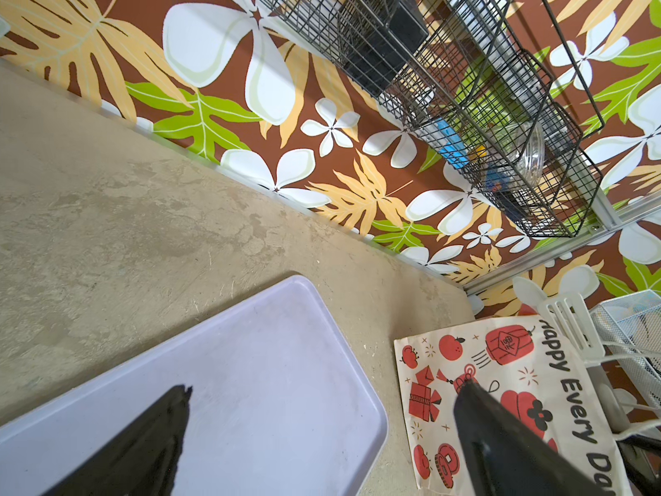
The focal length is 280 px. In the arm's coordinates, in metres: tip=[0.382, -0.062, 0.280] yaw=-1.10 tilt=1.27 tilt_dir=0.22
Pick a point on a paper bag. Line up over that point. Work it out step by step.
Paper bag: pixel (512, 354)
Going straight down, the gripper lands at: (152, 464)
Error right in the picture ≈ 0.354 m
Error up in the picture ≈ 0.113 m
Picture right, in the arm's axes = (cos(yaw), sin(yaw)) = (cos(-1.10), sin(-1.10)) = (0.454, -0.891)
Picture up, in the arm's axes = (-sin(yaw), cos(yaw)) = (0.891, 0.454)
Move = error right × picture right + error up × picture up = 0.354 × (0.454, -0.891) + 0.113 × (0.891, 0.454) = (0.261, -0.264) m
Target = tip + move = (0.382, -0.062) + (0.261, -0.264) = (0.643, -0.326) m
Distance to move = √(0.261² + (-0.264)²) = 0.371 m
Lined up already (within 0.02 m)? 0.371 ≥ 0.02, so no
